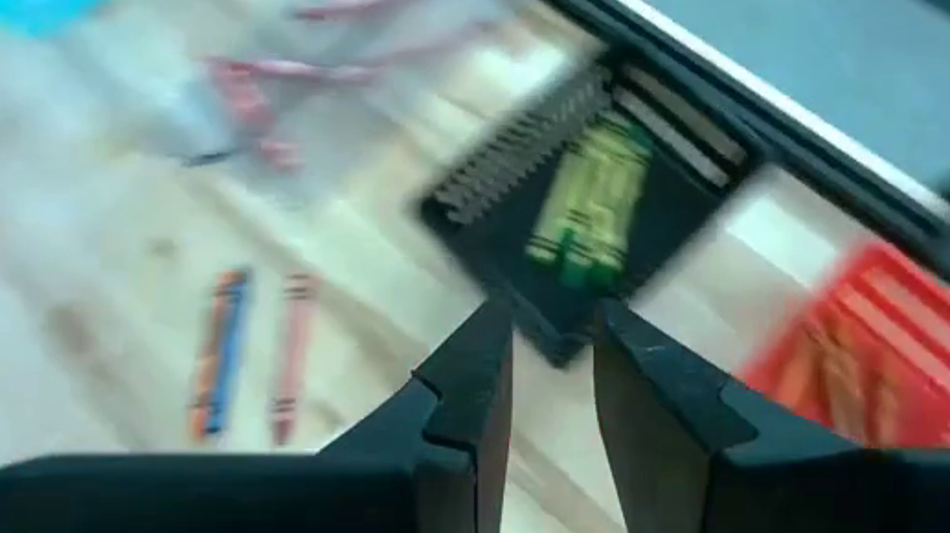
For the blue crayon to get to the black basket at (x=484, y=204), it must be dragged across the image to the right.
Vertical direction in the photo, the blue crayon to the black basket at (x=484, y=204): up.
